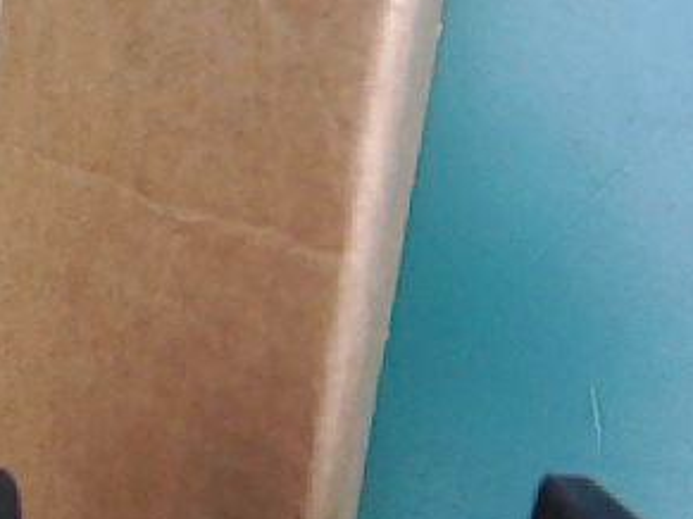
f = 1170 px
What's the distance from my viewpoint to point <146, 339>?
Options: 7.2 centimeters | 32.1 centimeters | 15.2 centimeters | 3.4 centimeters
15.2 centimeters
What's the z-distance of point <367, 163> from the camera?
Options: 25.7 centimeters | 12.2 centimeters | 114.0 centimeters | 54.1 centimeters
12.2 centimeters
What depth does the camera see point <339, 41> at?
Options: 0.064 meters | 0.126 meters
0.126 meters
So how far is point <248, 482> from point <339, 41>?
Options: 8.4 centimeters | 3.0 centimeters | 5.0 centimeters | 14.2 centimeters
5.0 centimeters
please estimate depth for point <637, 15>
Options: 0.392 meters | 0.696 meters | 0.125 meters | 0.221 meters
0.221 meters
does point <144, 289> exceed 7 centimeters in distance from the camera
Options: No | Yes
Yes
